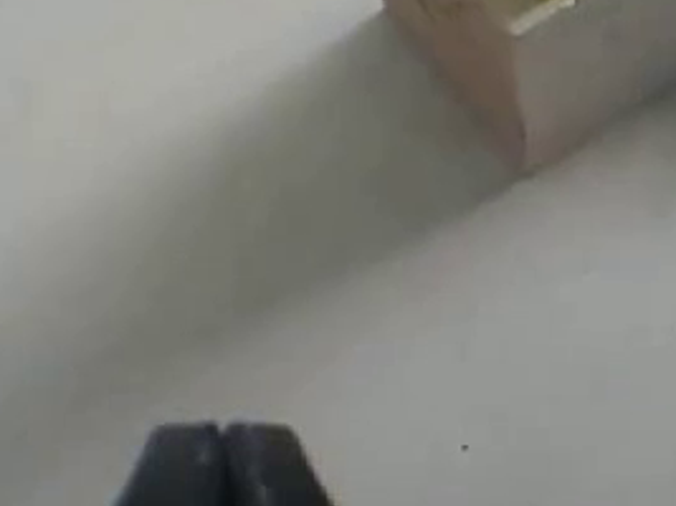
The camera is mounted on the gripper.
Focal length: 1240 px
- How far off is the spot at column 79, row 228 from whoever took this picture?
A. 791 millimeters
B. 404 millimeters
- B. 404 millimeters
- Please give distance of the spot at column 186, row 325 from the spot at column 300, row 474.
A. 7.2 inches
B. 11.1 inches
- B. 11.1 inches
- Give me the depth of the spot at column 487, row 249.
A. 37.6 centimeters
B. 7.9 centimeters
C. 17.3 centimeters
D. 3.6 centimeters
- A. 37.6 centimeters
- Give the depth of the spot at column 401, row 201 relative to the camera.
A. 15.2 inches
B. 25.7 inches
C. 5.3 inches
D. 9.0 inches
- A. 15.2 inches
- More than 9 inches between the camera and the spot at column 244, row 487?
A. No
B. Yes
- A. No
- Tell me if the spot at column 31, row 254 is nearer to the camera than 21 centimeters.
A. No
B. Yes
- A. No
